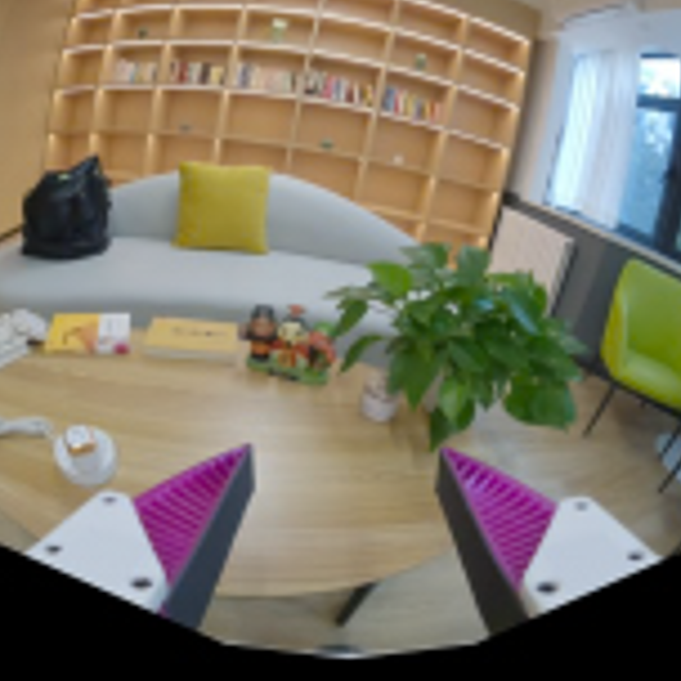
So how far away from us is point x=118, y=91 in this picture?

The depth of point x=118, y=91 is 2248 mm.

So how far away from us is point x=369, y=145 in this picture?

The depth of point x=369, y=145 is 2676 mm.

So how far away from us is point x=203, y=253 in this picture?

The depth of point x=203, y=253 is 1457 mm.

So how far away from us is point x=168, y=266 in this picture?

The depth of point x=168, y=266 is 1268 mm.

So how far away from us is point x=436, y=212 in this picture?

The depth of point x=436, y=212 is 3162 mm.

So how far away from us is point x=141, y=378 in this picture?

The depth of point x=141, y=378 is 689 mm.

